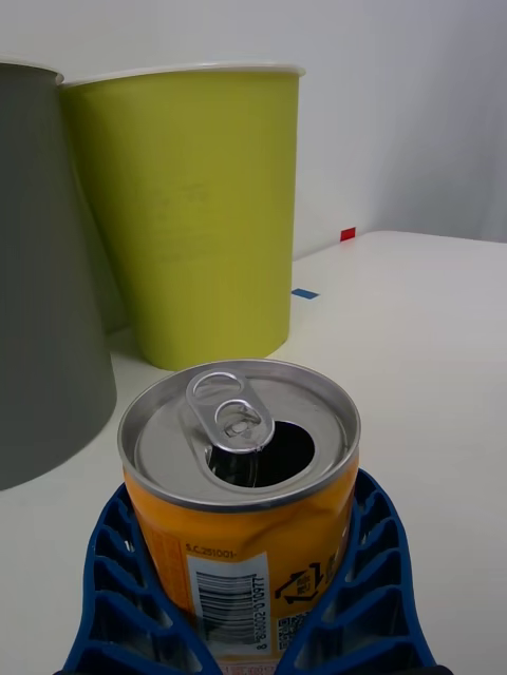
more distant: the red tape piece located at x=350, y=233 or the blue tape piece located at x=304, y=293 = red tape piece
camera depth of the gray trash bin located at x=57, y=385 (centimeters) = 26
